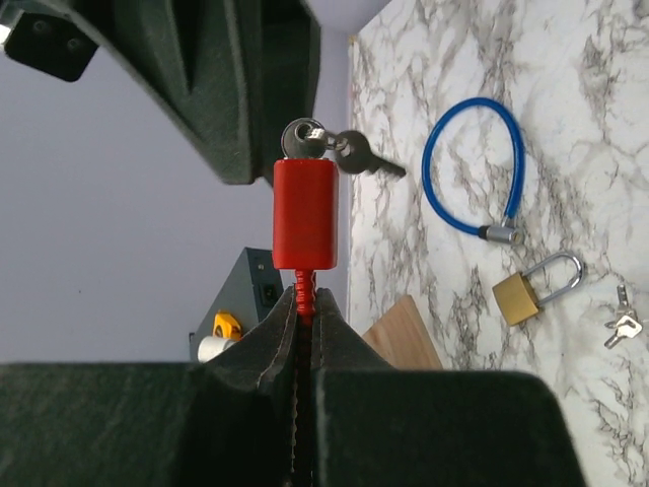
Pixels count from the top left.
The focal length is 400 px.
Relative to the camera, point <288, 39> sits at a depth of 174 millimeters.
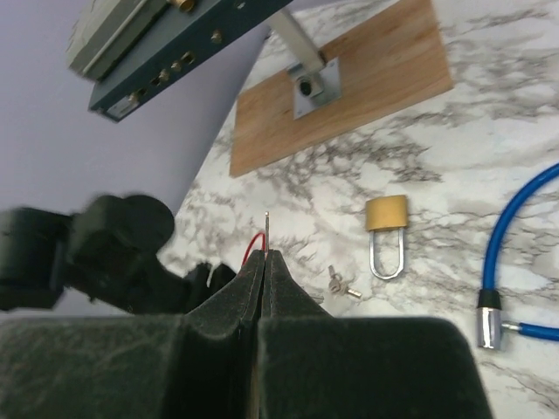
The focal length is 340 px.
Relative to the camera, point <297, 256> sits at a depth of 553 millimeters.
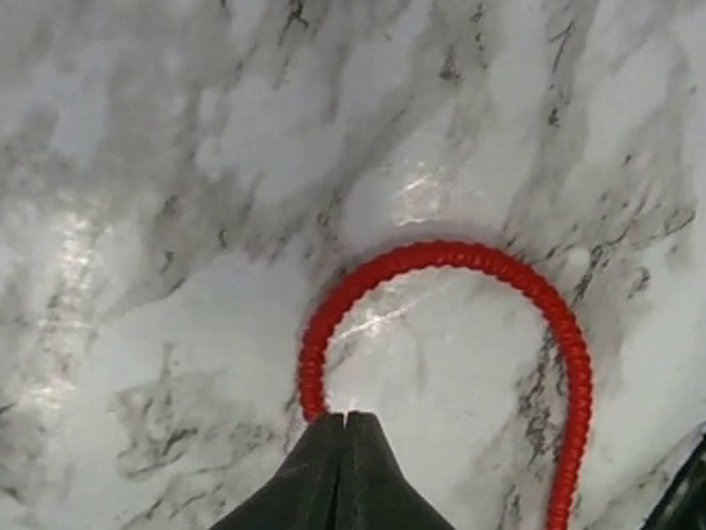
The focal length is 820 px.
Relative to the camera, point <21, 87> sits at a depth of 146 millimeters.
